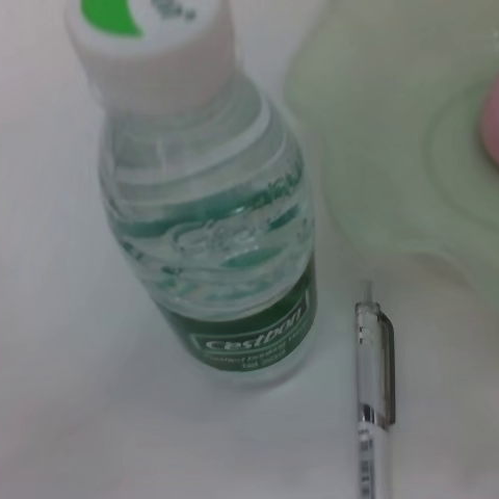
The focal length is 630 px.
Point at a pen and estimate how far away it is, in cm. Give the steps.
Location: (375, 338)
Opposite edges: (357, 390), (394, 390)
Apparent size = 394 − 357 = 37 px
Physical size ≈ 1.5 cm
Distance = focal length × physical size / apparent size = 630 × 1.5 / 37 = 25.5 cm
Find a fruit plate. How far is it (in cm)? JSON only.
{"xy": [391, 77], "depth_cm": 30.8}
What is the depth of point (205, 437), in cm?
25.0
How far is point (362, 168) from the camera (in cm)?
30.4
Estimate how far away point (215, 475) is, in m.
0.243
